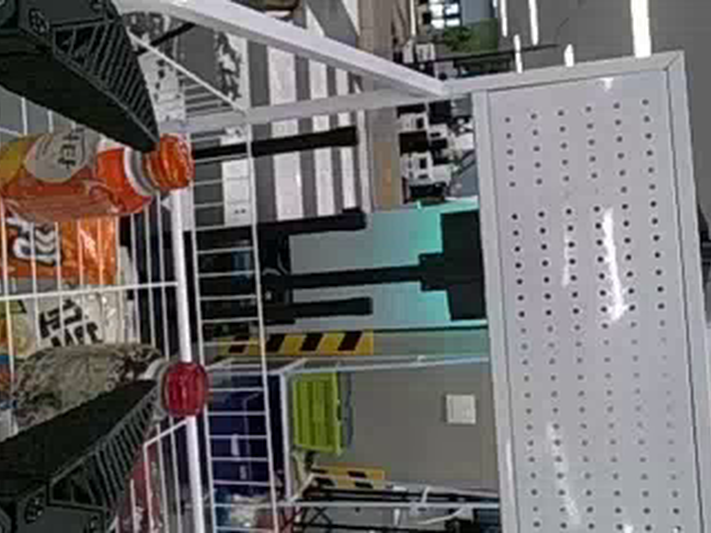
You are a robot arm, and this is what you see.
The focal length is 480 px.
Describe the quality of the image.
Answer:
The image is rather soft and low in detail, with bright reflections on the white panel.
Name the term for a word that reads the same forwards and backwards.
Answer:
A palindrome
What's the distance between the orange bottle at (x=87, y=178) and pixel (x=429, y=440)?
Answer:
203.0 centimeters
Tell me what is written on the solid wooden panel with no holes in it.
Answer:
The large panel isn't solid wood; it is white and covered with rows of small holes, and no writing is visible on it.
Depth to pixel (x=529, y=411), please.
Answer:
47.3 centimeters
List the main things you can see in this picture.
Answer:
There are two black gripper fingers, two bottles, some packaged goods, white wire shelving, a white perforated panel and some colored bins.
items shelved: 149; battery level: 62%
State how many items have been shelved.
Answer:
149 items have been shelved.
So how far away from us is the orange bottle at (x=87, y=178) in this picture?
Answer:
31.6 centimeters
